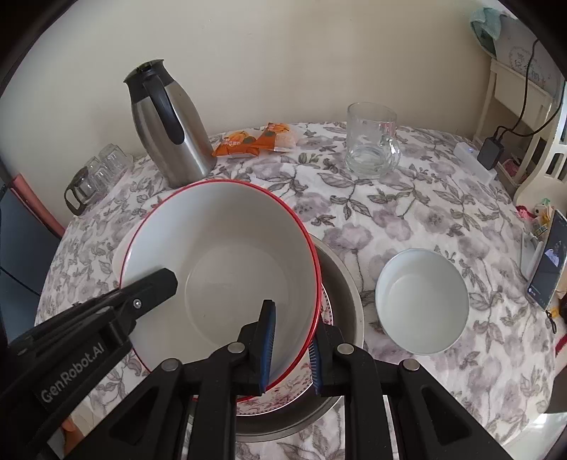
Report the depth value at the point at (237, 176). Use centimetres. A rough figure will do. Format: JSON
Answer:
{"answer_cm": 38}
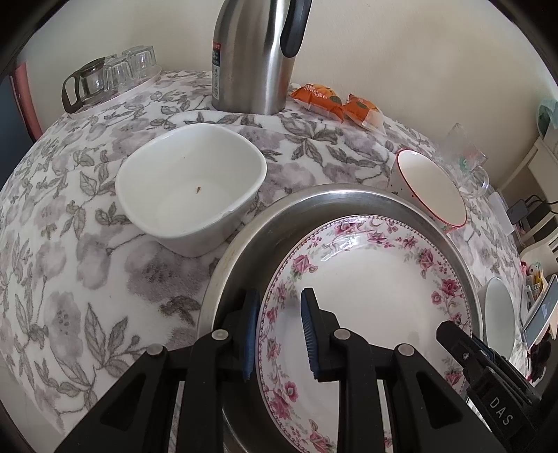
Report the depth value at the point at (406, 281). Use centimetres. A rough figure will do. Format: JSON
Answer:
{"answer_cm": 16}
